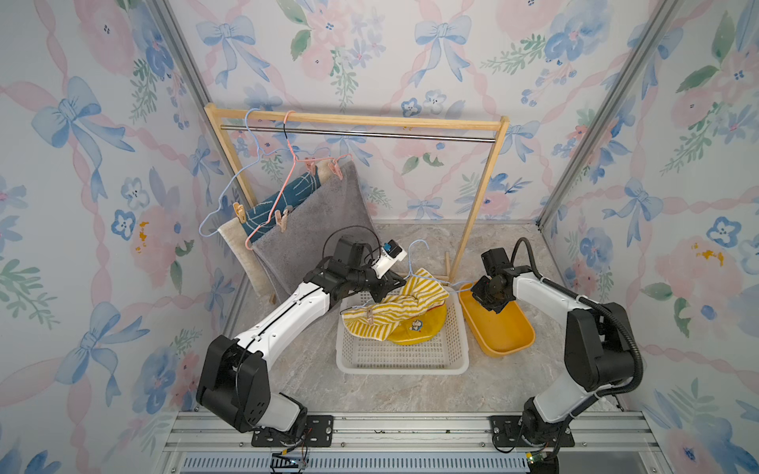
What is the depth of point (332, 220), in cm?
85.3
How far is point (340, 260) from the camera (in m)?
0.640
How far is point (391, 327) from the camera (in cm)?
86.1
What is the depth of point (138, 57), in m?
0.655
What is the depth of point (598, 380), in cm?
47.0
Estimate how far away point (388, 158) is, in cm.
104.9
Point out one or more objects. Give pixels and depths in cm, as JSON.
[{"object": "pink wire hanger", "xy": [270, 220], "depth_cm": 65.5}, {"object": "orange clothespin", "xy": [239, 209], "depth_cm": 66.6}, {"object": "beige towel", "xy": [235, 234], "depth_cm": 71.3}, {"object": "aluminium base rail", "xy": [399, 443], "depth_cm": 74.8}, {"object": "wooden clothes rack frame", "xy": [214, 112], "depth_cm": 60.3}, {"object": "dark teal patterned towel", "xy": [259, 216], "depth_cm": 73.1}]
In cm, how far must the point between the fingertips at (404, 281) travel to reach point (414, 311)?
9.1
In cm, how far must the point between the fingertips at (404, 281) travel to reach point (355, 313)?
15.8
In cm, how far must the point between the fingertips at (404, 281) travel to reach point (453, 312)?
20.9
